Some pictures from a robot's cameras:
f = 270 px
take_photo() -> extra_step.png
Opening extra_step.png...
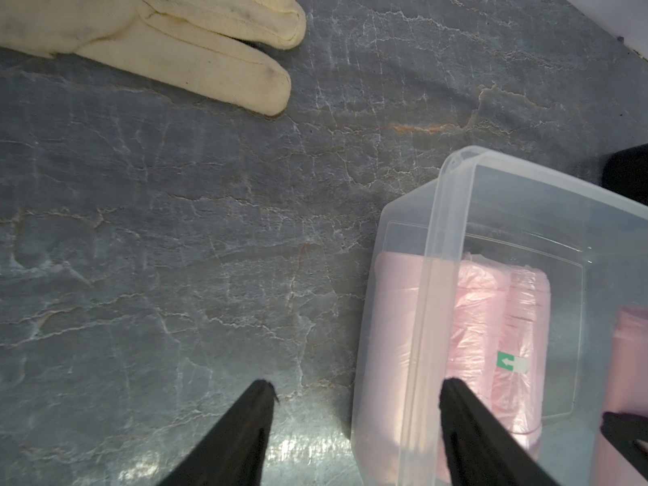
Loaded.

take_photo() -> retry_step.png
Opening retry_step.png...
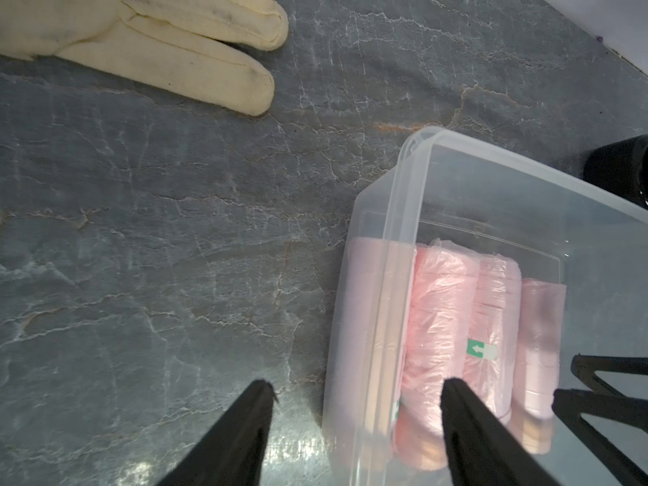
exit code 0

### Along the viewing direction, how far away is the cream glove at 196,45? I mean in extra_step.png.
approximately 154 millimetres

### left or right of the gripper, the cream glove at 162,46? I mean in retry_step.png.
left

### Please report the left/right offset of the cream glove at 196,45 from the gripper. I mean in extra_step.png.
left 88 millimetres

